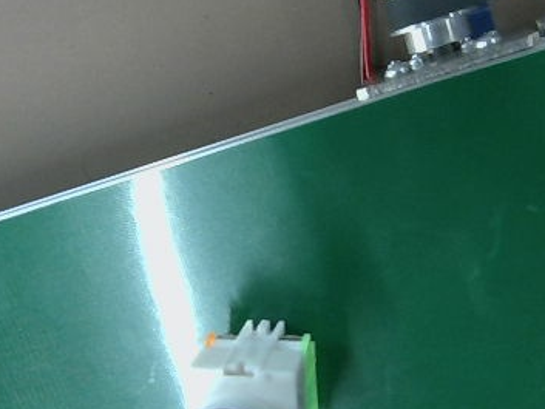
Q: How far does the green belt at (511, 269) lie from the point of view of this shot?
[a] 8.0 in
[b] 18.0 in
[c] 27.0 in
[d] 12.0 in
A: a
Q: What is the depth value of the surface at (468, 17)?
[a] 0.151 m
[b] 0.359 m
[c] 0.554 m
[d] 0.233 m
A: d
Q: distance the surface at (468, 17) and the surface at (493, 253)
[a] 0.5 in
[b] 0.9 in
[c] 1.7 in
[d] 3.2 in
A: d
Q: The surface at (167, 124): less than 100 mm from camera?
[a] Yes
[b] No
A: b
